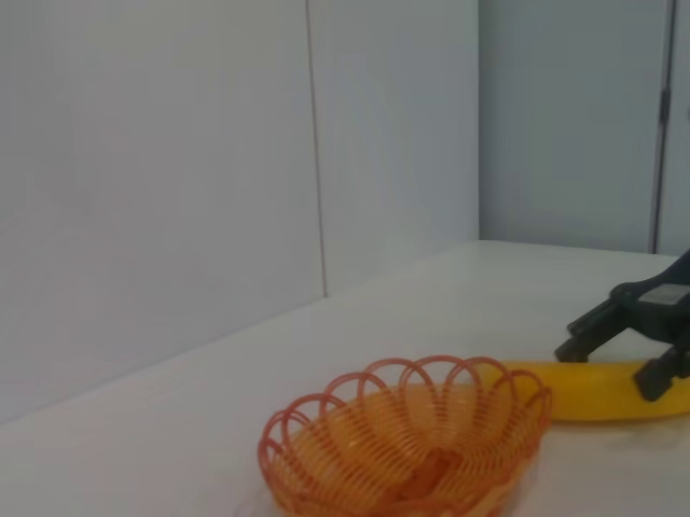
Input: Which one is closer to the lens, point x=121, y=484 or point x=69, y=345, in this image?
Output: Point x=121, y=484 is the nearer one.
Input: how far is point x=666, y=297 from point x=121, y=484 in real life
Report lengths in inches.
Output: They're about 14.8 in apart.
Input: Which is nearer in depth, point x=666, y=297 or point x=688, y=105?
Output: Point x=666, y=297 sits closer.
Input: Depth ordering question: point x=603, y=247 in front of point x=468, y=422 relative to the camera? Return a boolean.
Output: false
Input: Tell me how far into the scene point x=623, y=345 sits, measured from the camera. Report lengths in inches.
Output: Estimated at 22.6 in.
